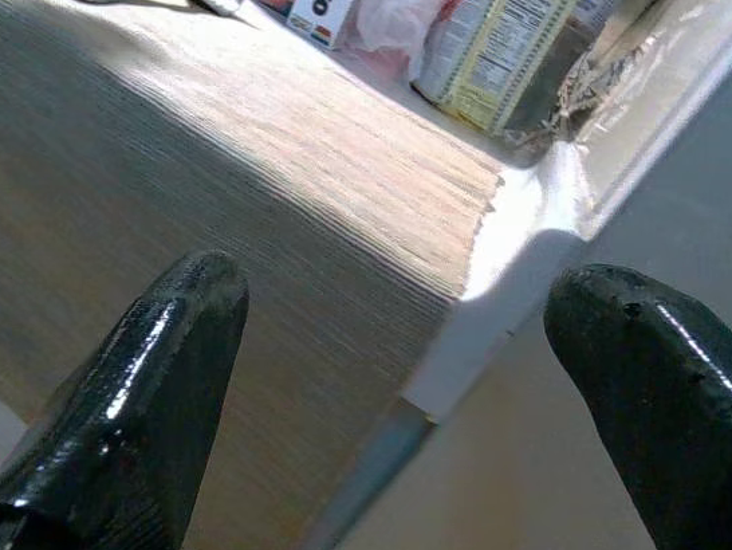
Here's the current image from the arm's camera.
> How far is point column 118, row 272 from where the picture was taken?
7.8 in.
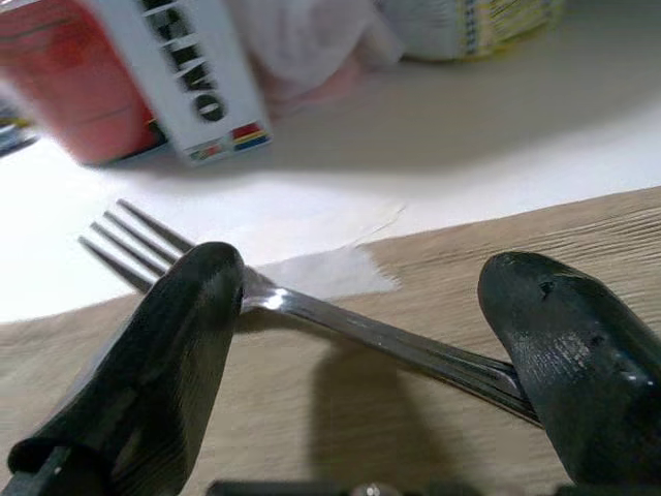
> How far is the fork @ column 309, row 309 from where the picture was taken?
4.8 in.
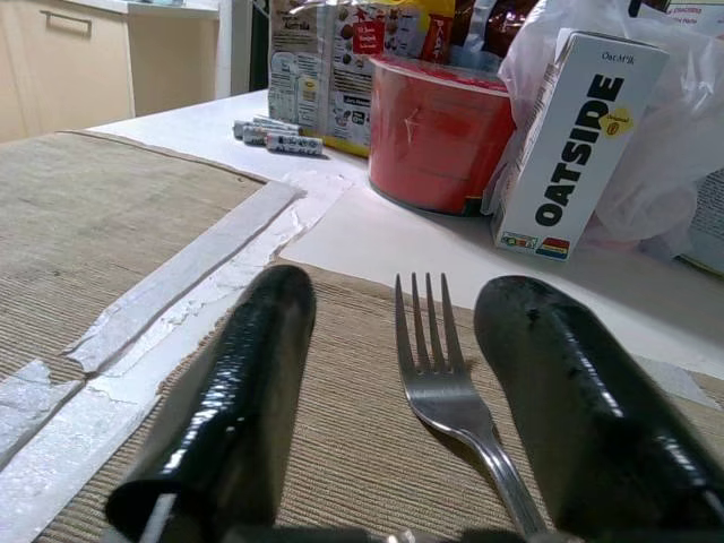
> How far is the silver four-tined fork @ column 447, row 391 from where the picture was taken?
6.1 in.
